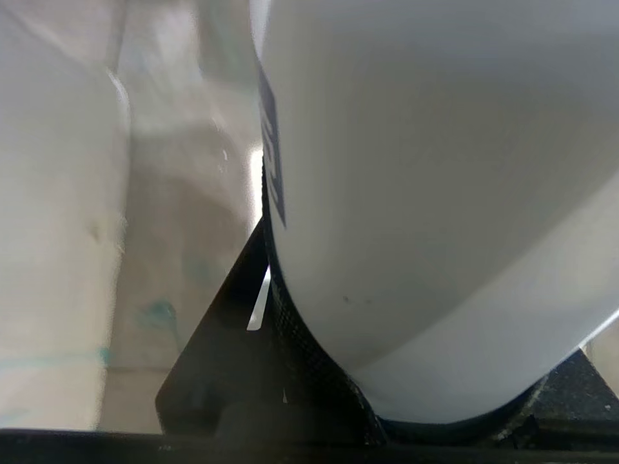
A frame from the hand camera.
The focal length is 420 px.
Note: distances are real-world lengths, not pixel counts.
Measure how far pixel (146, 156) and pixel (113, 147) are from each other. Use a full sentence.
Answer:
Pixel (113, 147) lies at a distance from pixel (146, 156) of about 2.5 cm.
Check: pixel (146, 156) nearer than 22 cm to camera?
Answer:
Nope.
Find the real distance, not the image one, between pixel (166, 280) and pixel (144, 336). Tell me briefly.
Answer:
The distance from pixel (166, 280) to pixel (144, 336) is 4.4 cm.
